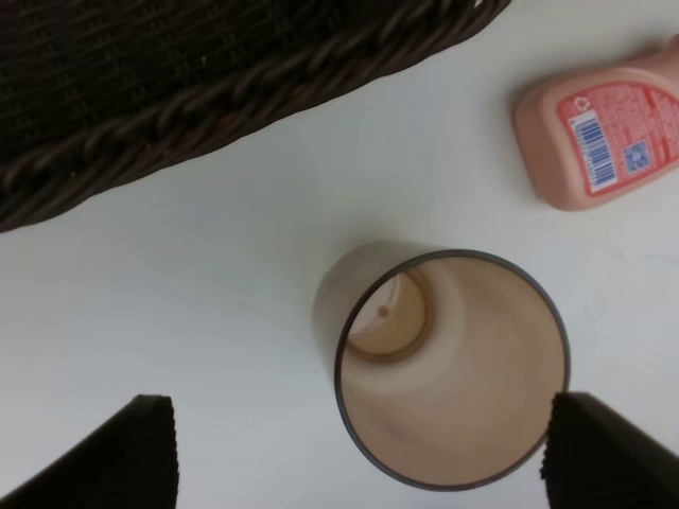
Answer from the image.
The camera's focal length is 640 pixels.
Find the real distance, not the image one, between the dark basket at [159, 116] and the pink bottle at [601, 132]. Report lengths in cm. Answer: 17.3 cm
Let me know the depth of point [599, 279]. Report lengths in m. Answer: 0.292 m
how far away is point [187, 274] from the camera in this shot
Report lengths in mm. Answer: 256 mm
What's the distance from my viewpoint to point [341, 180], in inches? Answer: 10.4 in
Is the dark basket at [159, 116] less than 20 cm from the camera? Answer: yep
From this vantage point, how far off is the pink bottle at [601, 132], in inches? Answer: 10.0 in
